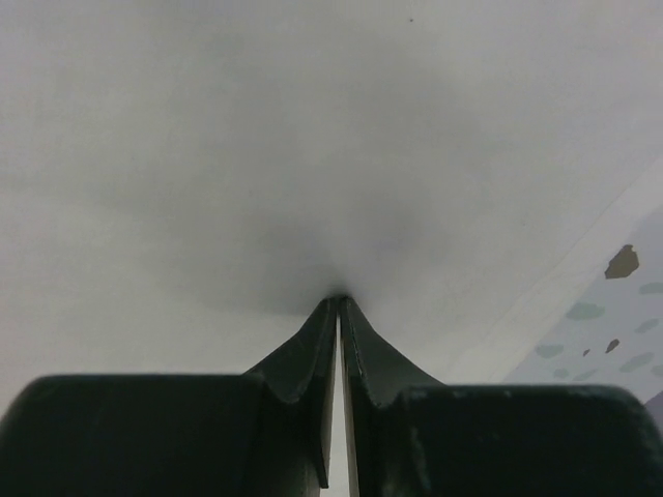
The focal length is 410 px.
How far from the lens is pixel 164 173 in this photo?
11.0 cm

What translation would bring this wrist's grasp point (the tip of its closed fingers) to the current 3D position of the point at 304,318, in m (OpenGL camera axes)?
(-0.012, -0.006, -0.002)

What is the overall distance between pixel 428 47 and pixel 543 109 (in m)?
0.04

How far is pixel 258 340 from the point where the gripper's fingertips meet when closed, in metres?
0.03

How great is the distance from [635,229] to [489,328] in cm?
6.8

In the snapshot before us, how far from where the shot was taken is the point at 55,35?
8.7cm

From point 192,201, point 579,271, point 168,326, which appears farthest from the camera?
point 579,271

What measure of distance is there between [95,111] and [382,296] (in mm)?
106

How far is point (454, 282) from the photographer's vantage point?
15.5cm

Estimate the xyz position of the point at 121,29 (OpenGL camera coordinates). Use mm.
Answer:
(-48, 50, -88)

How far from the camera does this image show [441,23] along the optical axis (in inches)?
3.92

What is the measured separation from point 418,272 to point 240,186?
7.0 cm

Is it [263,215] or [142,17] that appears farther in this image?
[263,215]

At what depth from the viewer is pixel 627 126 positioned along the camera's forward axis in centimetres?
12.8

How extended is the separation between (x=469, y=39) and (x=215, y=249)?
9.2 cm

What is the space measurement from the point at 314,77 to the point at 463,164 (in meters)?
0.05

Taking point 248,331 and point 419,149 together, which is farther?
point 248,331

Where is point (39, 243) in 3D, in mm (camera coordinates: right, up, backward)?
(-85, 3, -115)

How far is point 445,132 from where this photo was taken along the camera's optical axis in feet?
0.39

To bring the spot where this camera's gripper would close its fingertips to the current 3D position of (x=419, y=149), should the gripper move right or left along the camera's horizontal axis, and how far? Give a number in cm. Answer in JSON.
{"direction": "right", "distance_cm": 2.5}

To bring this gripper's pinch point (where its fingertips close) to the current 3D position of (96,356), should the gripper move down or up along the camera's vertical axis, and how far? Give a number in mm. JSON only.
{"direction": "down", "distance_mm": 19}

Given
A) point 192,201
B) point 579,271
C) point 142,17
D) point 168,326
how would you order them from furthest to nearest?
point 579,271
point 168,326
point 192,201
point 142,17

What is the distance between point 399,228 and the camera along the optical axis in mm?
135

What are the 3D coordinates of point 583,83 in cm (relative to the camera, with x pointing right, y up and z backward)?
(7.0, 4.9, -11.6)

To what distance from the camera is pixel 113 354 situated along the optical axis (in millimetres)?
145

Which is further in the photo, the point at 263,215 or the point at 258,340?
the point at 258,340

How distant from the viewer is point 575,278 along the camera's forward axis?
16.7 centimetres
